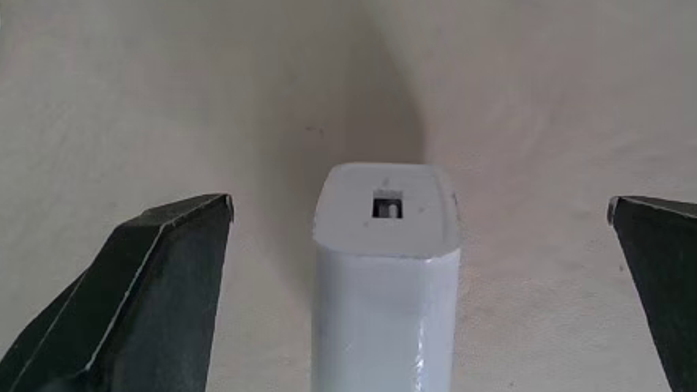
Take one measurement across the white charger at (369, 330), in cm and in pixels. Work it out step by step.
Real size ≈ 2.1 cm
Edges: (313, 329), (452, 332)
Size in pixels = √((452 − 313)² + (332 − 329)²) = 139 px
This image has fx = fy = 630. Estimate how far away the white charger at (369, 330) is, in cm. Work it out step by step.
Depth = focal length × real size ÷ size in pixels = 630 × 2.1 ÷ 139 = 9.5 cm
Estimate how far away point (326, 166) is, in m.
0.125
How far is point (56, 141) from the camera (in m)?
0.125
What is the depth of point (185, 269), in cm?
8.1
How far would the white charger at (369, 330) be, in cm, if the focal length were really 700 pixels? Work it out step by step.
Depth = focal length × real size ÷ size in pixels = 700 × 2.1 ÷ 139 = 10.6 cm
